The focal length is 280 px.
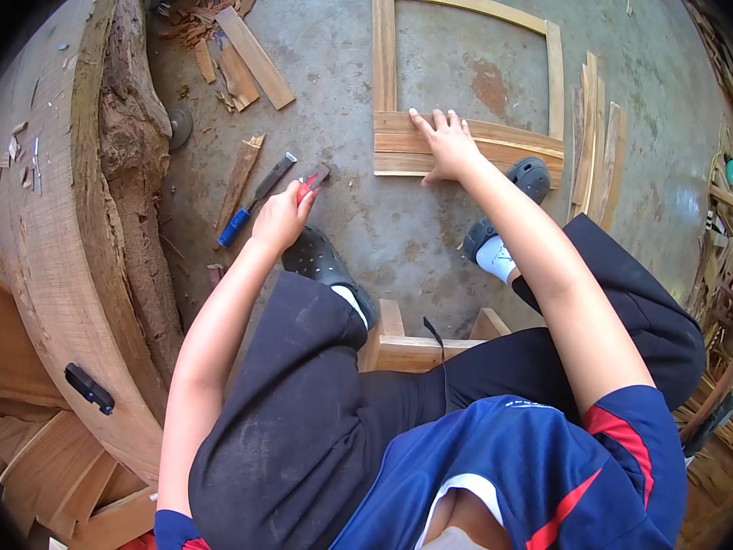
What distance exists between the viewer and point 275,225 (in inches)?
15.85

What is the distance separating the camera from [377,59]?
0.40m

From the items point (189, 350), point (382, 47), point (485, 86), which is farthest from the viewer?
point (485, 86)

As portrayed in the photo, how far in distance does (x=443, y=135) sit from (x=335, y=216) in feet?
0.85

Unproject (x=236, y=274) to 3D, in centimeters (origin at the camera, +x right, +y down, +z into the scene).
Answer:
(-17.9, -0.1, 35.8)

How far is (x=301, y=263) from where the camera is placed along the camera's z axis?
52.8 cm

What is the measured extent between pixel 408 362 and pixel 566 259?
35.5cm

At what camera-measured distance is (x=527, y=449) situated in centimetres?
14.8

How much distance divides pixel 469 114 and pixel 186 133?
22.15 inches

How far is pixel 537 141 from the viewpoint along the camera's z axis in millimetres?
464

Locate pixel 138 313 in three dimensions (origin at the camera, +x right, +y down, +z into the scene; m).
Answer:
(-0.400, 0.063, 0.370)

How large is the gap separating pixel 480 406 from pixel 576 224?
291 millimetres

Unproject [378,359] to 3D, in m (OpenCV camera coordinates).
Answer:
(0.022, 0.158, 0.510)

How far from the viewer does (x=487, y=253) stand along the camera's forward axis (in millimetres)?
520

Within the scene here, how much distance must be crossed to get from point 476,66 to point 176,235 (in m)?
0.73

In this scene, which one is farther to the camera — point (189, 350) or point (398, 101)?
point (398, 101)

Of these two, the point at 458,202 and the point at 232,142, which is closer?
the point at 232,142

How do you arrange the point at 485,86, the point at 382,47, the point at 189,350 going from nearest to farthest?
1. the point at 189,350
2. the point at 382,47
3. the point at 485,86

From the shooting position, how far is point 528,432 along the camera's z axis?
16.0cm

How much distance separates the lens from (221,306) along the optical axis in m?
0.33

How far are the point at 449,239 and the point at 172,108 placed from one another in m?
0.66

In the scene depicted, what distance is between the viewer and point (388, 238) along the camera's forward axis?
0.58 metres
